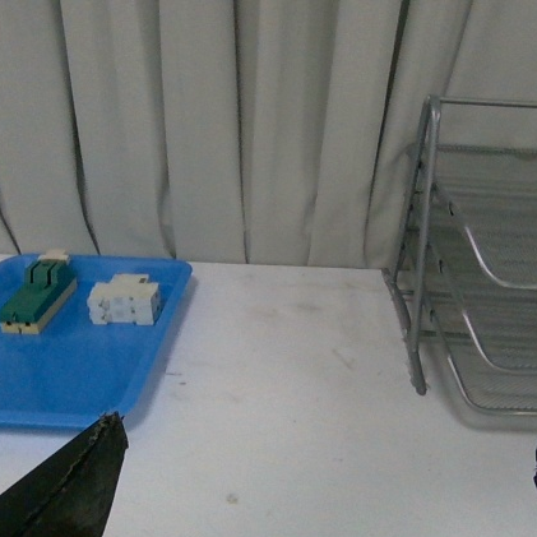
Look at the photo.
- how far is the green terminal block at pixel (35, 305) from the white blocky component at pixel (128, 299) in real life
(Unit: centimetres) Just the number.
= 10.9
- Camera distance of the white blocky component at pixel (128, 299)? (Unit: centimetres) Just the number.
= 58.0
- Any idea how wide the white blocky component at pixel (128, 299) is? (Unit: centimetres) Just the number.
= 8.1
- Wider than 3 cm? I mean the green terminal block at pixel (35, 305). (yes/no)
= Yes
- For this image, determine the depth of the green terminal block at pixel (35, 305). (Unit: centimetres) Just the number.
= 58.3
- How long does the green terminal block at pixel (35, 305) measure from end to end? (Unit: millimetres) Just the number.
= 116
